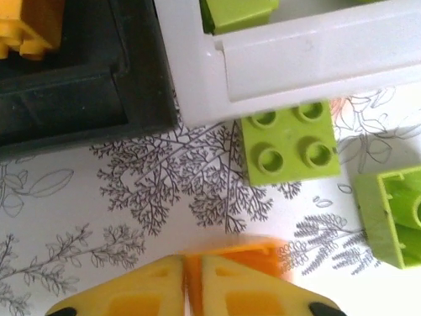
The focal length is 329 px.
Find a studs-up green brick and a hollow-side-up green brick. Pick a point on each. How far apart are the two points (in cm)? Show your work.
Studs-up green brick: at (289, 143), depth ≈ 11.3 cm
Hollow-side-up green brick: at (410, 213), depth ≈ 10.7 cm
Difference in the image plane ≈ 4.5 cm
Depth difference = 11.3 − 10.7 = 0.6 cm
Straight-line distance = √(difference in the image plane² + depth difference²) = √(4.5² + 0.6²) = 4.5 cm
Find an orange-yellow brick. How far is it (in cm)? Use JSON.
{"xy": [246, 252], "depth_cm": 12.7}
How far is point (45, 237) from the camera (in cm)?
13.5
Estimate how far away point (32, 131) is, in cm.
10.4
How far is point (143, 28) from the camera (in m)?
0.081
